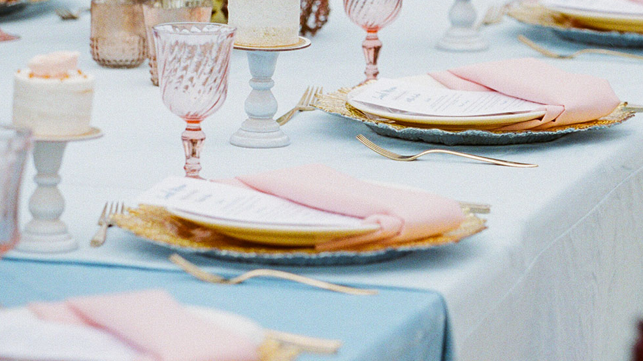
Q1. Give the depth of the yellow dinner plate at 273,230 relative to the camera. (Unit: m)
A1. 1.91

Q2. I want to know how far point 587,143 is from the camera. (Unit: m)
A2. 2.31

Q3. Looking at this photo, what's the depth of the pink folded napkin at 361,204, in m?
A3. 1.95

